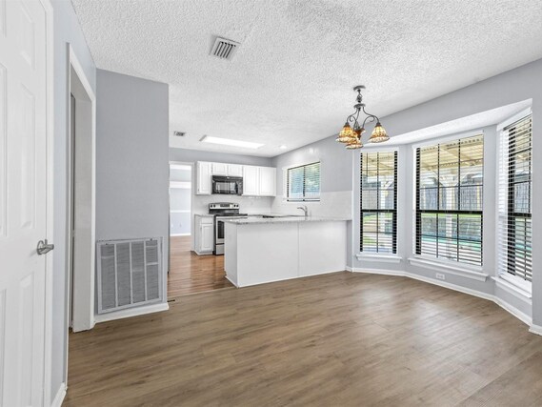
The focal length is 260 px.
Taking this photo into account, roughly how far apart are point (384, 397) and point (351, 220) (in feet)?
10.5

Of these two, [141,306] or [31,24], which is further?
[141,306]

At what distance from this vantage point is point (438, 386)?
1698mm

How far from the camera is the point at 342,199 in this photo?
4.77 m

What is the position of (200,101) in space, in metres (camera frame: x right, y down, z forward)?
(-0.95, -1.37, 3.46)

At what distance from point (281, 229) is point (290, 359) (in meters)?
2.23

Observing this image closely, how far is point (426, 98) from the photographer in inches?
130

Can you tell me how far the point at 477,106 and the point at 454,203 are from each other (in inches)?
56.5

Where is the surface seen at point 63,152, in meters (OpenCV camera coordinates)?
(-1.28, -0.32, 1.60)

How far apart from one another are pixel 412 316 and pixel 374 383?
1296mm

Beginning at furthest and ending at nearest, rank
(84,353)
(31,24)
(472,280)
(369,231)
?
(369,231), (472,280), (84,353), (31,24)

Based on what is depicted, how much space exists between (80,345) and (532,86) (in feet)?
15.5

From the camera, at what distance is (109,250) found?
2642 millimetres

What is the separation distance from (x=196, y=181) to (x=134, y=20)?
435 centimetres

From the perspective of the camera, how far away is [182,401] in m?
1.57

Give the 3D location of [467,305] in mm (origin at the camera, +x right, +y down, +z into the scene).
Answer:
(2338, 1212, 3031)

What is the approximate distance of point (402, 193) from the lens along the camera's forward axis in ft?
14.0

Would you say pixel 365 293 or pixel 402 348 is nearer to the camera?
pixel 402 348

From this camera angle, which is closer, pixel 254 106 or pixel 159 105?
pixel 159 105

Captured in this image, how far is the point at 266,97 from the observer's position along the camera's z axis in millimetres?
3340

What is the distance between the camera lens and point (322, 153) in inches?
210

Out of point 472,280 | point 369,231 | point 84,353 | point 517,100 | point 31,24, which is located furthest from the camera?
point 369,231

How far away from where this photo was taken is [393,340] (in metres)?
2.26
